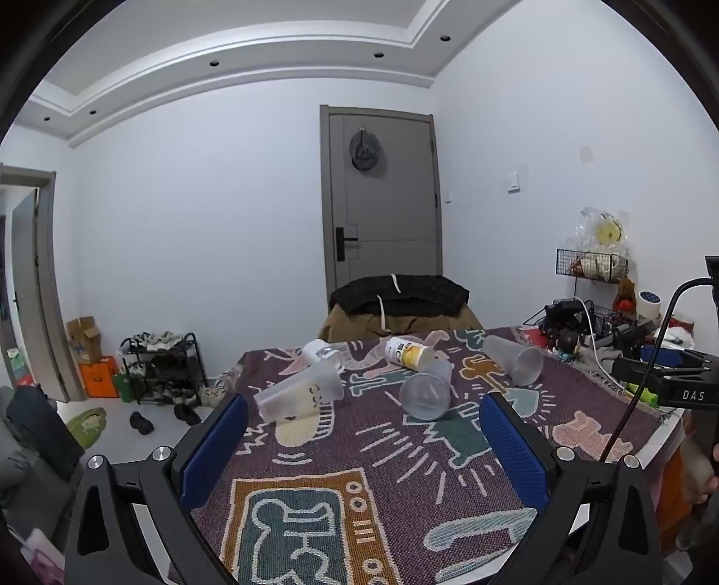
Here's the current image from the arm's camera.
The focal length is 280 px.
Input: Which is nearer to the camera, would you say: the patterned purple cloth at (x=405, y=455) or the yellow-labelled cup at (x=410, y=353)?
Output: The patterned purple cloth, by the look of it.
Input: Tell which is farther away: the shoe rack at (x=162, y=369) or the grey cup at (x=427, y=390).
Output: It would be the shoe rack.
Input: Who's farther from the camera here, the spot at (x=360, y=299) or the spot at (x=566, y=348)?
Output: I think the spot at (x=360, y=299).
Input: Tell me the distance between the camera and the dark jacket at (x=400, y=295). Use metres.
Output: 1.0 metres or so.
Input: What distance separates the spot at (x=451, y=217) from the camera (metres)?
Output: Roughly 1.8 metres from the viewpoint.
